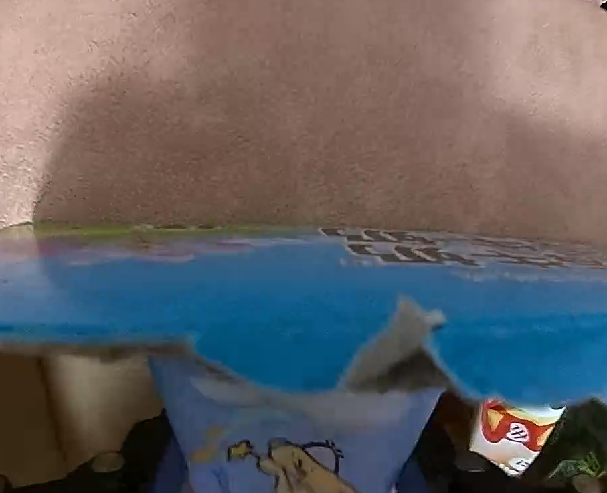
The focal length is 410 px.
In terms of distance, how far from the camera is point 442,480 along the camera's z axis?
73 millimetres

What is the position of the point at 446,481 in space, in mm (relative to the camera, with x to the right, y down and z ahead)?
(31, 49, 72)

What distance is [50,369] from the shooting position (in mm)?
133

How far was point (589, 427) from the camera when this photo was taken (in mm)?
137

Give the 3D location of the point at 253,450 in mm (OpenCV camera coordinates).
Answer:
(-11, 45, 82)

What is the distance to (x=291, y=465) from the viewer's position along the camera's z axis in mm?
84

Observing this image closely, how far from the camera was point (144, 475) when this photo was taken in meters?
0.073

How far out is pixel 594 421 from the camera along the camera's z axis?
0.447ft

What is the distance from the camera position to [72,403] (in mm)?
137

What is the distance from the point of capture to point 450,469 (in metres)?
0.075

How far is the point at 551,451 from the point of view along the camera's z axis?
144 millimetres
